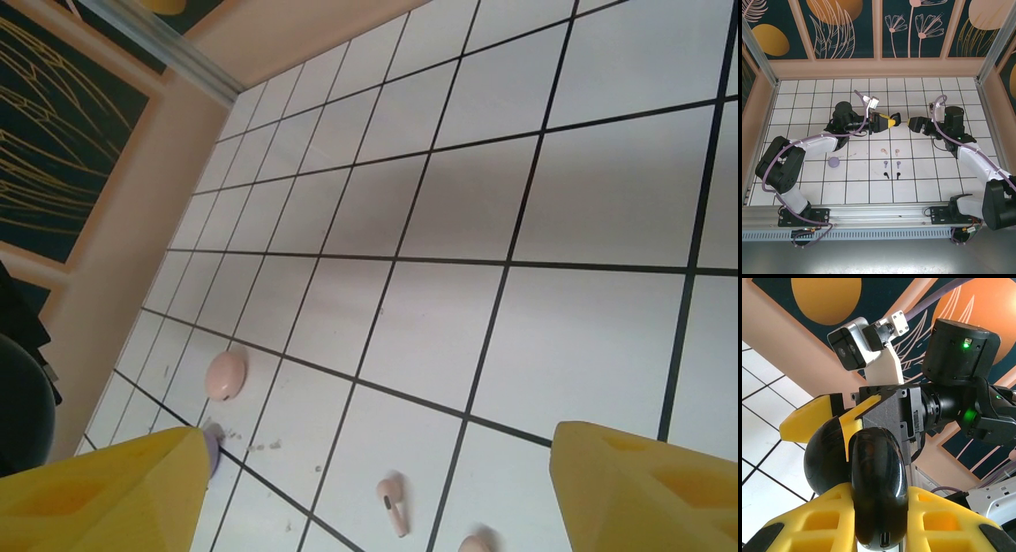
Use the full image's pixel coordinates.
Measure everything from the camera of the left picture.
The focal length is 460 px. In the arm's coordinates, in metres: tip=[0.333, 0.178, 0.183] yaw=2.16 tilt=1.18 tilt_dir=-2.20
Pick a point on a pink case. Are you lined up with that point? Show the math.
Pink case: pixel (224, 373)
Spot straight below the gripper: (625, 518)
Offset right in the image ≈ -0.314 m
Offset up in the image ≈ 0.147 m
Image right, in the arm's axes = (cos(yaw), sin(yaw)) = (cos(2.16), sin(2.16)) = (-0.556, 0.831)
Image up, in the arm's axes = (-sin(yaw), cos(yaw)) = (-0.831, -0.556)
Move = offset right · image right + offset up · image up = -0.314 · (-0.556, 0.831) + 0.147 · (-0.831, -0.556) = (0.052, -0.343) m
Target = tip + move = (0.333, 0.178) + (0.052, -0.343) = (0.385, -0.165) m
Distance to move = √(0.052² + (-0.343)²) = 0.347 m
Lined up (within 0.02 m)? 0.347 ≥ 0.02, so no
